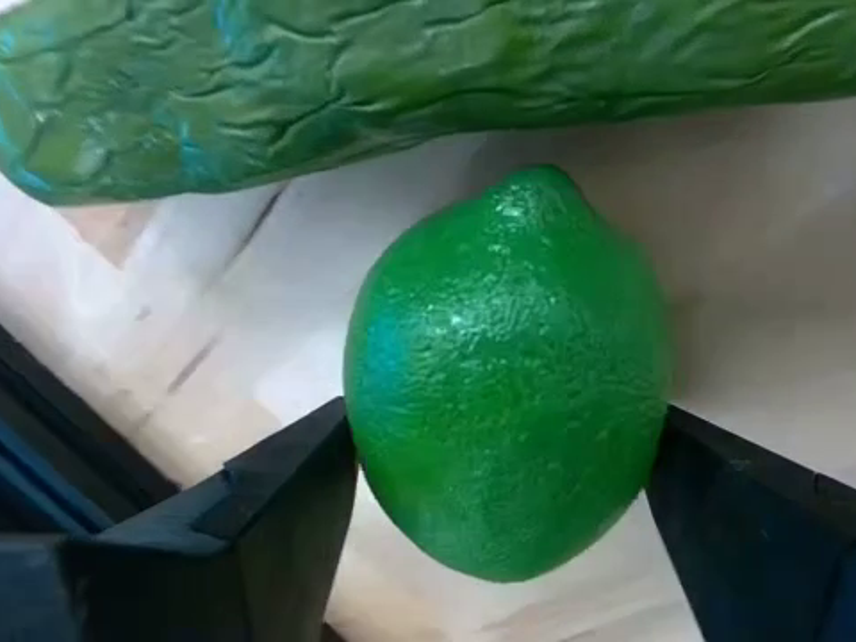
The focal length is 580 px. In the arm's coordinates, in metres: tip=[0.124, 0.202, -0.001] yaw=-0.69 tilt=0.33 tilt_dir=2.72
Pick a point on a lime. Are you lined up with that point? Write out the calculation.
Lime: pixel (505, 364)
Spot straight below the gripper: (510, 426)
Offset right in the image: about 0.004 m
Offset up in the image: about 0.027 m
Image right, in the arm's axes = (cos(yaw), sin(yaw)) = (cos(-0.69), sin(-0.69)) = (0.771, -0.637)
Image up, in the arm's axes = (-sin(yaw), cos(yaw)) = (0.637, 0.771)
Move = offset right * image right + offset up * image up = 0.004 * (0.771, -0.637) + 0.027 * (0.637, 0.771) = (0.020, 0.018) m
Target = tip + move = (0.124, 0.202) + (0.020, 0.018) = (0.144, 0.220) m
Length of the move = sqrt(0.020^2 + 0.018^2) = 0.027 m
Lined up (within 0.02 m)? 0.027 >= 0.02, so no
